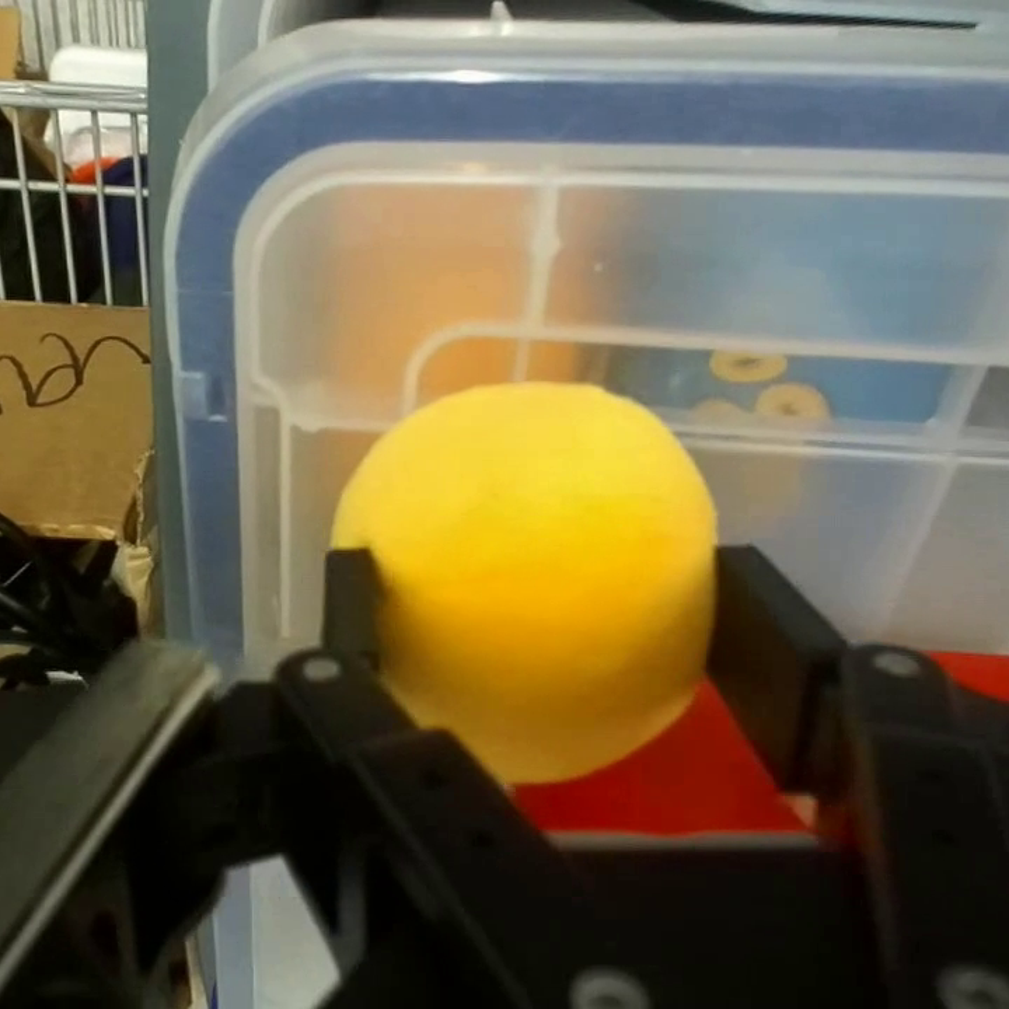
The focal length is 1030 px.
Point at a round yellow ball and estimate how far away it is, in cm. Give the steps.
Pixel: (522, 502)
Edge pixels: (472, 390), (612, 759)
Apparent size = √((612 - 472)² + (759 - 390)²) = 395 px
Real size ≈ 6.4 cm
Depth = focal length × real size / apparent size = 1030 × 6.4 / 395 = 16.7 cm
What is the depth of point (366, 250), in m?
0.18
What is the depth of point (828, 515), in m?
0.21
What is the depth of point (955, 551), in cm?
20.9
